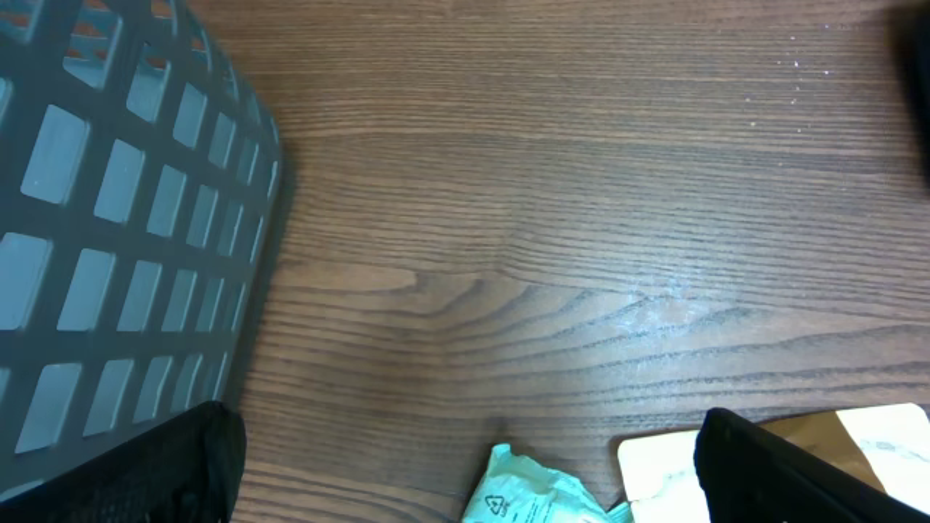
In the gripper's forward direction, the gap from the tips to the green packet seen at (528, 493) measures 8.8 cm.
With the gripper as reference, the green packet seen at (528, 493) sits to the right.
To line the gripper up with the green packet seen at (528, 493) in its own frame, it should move 3.1 cm right and 13.3 cm down.
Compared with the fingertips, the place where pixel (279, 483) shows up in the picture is lower.
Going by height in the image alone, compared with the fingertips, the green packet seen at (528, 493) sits lower.
